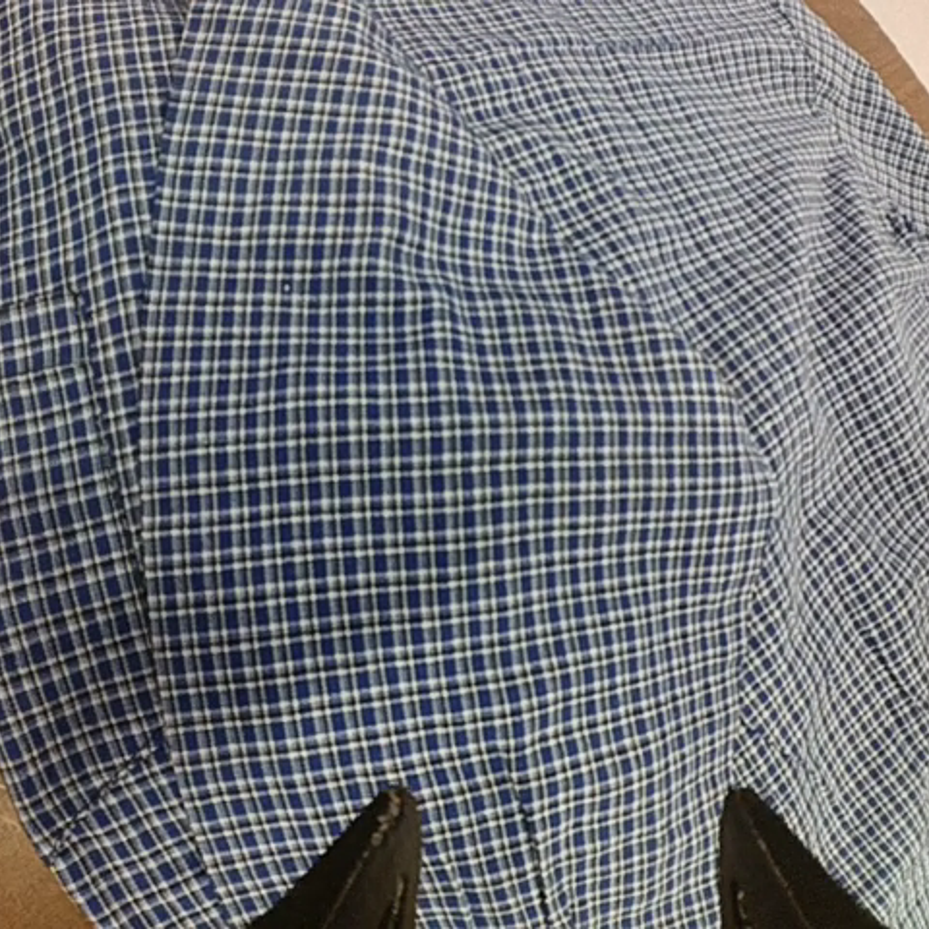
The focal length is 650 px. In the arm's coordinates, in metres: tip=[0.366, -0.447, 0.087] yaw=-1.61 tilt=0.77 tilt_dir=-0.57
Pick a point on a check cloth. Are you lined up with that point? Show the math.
Check cloth: at (482, 407)
Spot straight below the gripper: (457, 753)
Error right in the image ~ 0.003 m
Error up in the image ~ 0.084 m
Image right, in the arm's axes = (cos(yaw), sin(yaw)) = (cos(-1.61), sin(-1.61)) = (-0.039, -0.999)
Image up, in the arm's axes = (-sin(yaw), cos(yaw)) = (0.999, -0.039)
Move = error right * image right + error up * image up = 0.003 * (-0.039, -0.999) + 0.084 * (0.999, -0.039) = (0.084, -0.006) m
New position = tip + move = (0.366, -0.447) + (0.084, -0.006) = (0.450, -0.453) m
Distance to move = sqrt(0.084**2 + (-0.006)**2) = 0.084 m
Lined up (within 0.02 m)? 0.084 >= 0.02, so no
